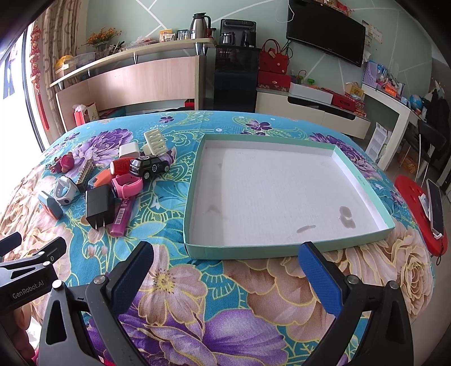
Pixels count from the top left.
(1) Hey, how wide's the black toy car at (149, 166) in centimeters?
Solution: approx. 3.8 cm
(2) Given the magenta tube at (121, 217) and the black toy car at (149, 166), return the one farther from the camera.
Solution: the black toy car
